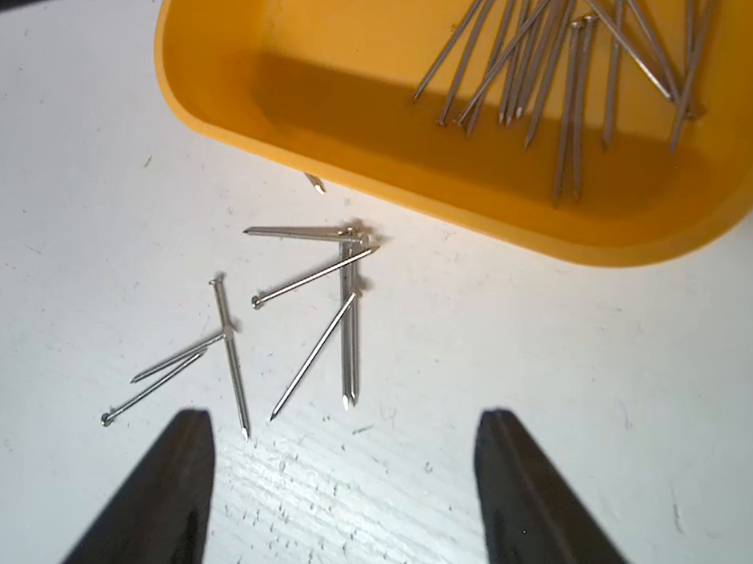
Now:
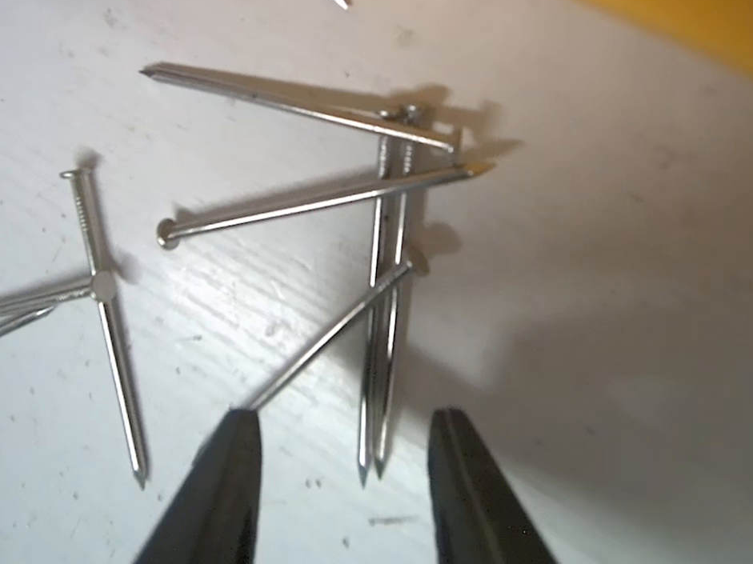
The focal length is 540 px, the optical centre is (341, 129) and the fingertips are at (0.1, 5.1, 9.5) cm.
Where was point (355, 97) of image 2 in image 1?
[329, 228]
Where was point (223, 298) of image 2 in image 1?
[282, 332]
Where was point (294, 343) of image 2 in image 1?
[311, 347]
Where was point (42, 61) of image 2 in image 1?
[200, 234]
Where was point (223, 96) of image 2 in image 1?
[277, 237]
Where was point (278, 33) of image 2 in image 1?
[298, 207]
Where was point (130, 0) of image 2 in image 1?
[238, 202]
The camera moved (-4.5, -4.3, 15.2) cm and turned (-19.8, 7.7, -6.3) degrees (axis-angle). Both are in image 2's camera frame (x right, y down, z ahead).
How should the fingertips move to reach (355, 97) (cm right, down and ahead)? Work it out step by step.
Match in image 1: (329, 228)
Lens distortion: small
With the camera's turn undone = (329, 228) rotated by (19.8, -7.7, 6.3) degrees = (255, 34)
Disparity in x = 255 - 355 = -100 px
Pixels from centre = 255 - 341 = -86 px
Depth = (focal length · move right - pixels from centre · move ahead) / disparity = (540 · (-4.5) - (-86) · 15.2) / (-100) = (-2430 - (-1307.2)) / (-100) = -1122.8 / (-100) = 11.2 cm
Right of the camera = (x - centre x) · depth / focal length = (355 - 341) · 11.2 / 540 = 0.3 cm
Down from the camera = (y - centre y) · depth / focal length = (97 - 129) · 11.2 / 540 = -0.7 cm
Offset = (right, down, depth) - fingertips = (0.3, -0.7, 11.2) - (0.1, 5.1, 9.5) = (0.2, -5.8, 1.7) cm
Would closing now pinch that exact spot? no
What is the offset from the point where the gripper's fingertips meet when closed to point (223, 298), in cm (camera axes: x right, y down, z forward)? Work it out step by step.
Match in image 1: (282, 332)
Lens distortion: small, but non-square pixels can throw off triangulation
Estimated depth ≈ 12.1 cm
Right of the camera ≈ -2.6 cm
Down from the camera ≈ 3.5 cm
Offset = (right, down, depth) - fingertips = (-2.6, 3.5, 12.1) - (0.1, 5.1, 9.5) = (-2.7, -1.6, 2.6) cm
Would closing now pinch that exact spot? no
